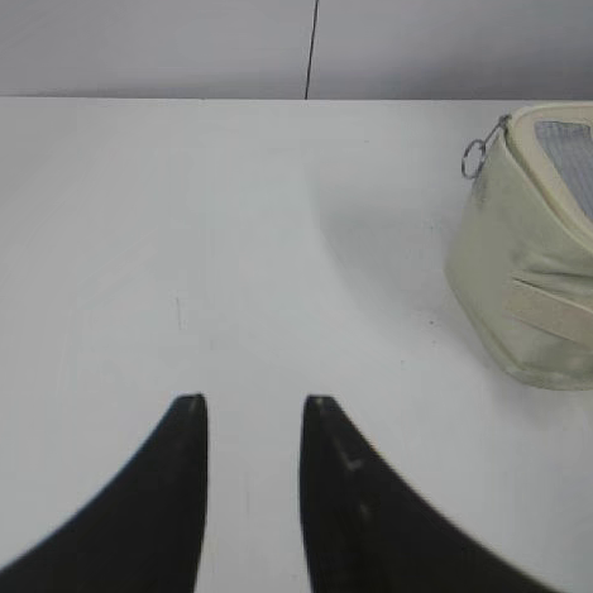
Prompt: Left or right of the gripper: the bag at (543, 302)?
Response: right

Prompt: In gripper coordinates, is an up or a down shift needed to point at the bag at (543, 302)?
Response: down

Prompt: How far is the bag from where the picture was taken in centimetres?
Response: 38.8cm

